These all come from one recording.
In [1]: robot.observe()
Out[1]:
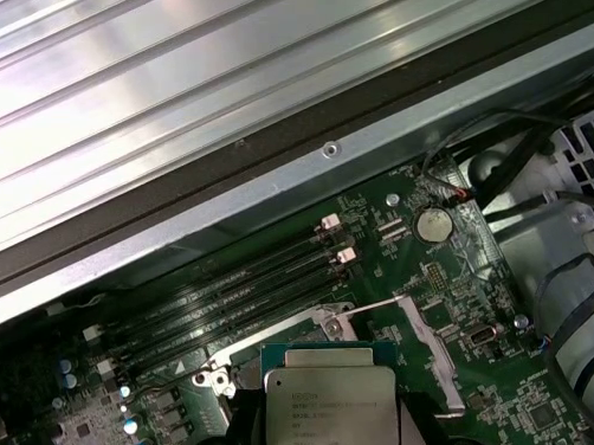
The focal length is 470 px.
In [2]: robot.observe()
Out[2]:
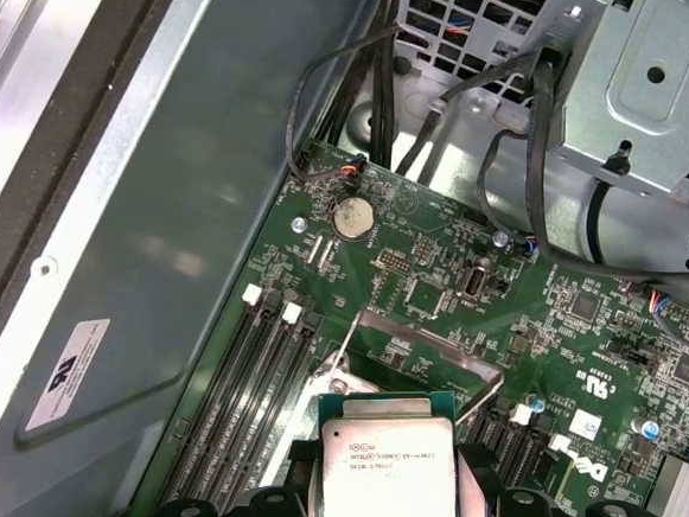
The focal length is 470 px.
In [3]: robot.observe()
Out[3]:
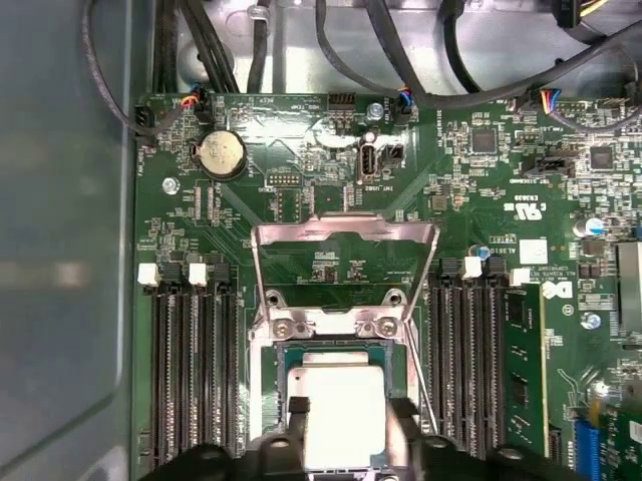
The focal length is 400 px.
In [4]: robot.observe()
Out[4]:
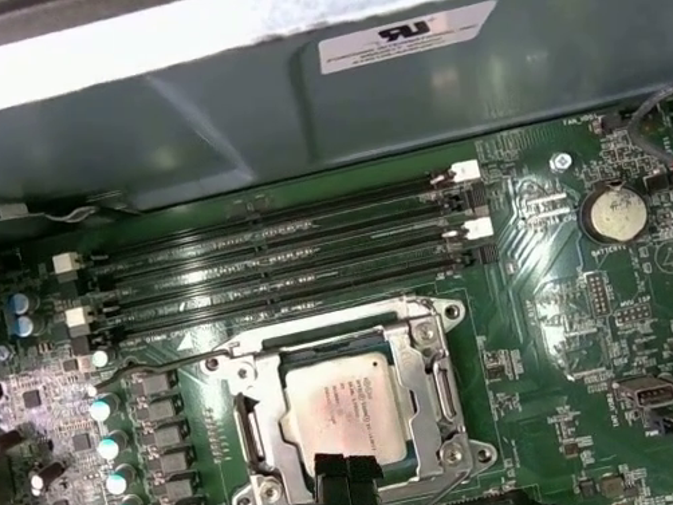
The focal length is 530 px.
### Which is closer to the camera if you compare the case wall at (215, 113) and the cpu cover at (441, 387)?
case wall

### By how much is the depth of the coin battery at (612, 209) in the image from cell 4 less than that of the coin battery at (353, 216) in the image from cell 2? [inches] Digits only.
1.3

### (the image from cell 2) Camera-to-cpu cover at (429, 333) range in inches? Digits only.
9.1

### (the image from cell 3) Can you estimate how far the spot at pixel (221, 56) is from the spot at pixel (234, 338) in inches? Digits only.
5.4

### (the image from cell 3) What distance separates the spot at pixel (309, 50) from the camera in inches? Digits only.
7.9

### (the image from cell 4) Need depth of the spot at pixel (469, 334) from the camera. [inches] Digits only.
8.0

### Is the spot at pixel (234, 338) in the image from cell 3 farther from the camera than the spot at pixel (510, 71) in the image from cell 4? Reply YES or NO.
YES

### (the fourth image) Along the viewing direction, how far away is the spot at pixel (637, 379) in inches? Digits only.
7.9

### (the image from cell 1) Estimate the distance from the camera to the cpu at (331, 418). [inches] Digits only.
5.7

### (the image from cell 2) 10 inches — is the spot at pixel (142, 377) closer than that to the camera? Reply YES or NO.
YES

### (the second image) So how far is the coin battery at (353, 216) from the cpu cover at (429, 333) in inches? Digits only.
2.7

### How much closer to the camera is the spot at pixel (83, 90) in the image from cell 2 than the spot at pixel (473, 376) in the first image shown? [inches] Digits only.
7.1

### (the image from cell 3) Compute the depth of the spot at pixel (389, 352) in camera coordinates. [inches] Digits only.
6.9

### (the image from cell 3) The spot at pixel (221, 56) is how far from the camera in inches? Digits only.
7.7

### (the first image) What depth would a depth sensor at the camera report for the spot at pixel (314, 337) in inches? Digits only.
10.7

